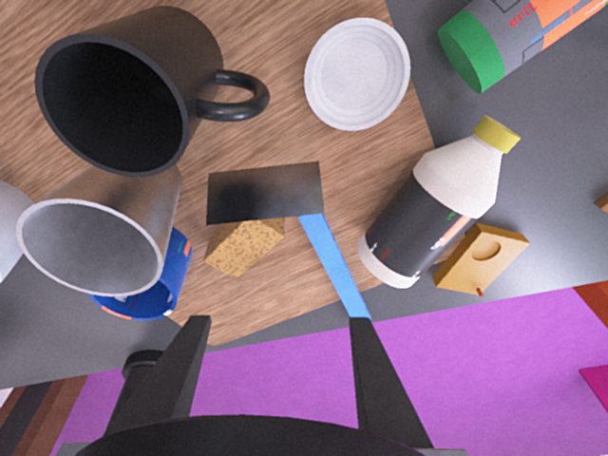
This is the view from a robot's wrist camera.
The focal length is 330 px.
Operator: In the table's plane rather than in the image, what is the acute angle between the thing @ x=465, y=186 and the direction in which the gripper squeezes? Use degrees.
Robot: 65
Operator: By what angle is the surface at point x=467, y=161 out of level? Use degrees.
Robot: 53
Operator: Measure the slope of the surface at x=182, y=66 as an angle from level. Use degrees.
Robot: 90
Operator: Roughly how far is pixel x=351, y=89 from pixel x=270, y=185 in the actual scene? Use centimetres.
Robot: 10.1
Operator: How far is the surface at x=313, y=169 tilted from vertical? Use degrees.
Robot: 27
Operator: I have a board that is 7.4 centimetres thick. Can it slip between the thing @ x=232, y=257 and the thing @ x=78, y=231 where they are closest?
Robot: no
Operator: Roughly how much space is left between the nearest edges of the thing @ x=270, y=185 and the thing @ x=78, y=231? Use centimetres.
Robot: 2.4
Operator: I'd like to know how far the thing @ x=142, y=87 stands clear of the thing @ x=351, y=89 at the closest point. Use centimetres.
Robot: 3.5
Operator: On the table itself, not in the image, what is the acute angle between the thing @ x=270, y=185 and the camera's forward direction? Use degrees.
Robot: 86
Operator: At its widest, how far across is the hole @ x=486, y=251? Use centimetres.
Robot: 3.0
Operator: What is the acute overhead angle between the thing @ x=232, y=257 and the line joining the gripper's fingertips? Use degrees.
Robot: 47
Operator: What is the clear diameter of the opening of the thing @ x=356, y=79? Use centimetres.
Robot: 6.9
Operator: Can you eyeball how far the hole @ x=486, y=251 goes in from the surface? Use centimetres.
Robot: 0.4
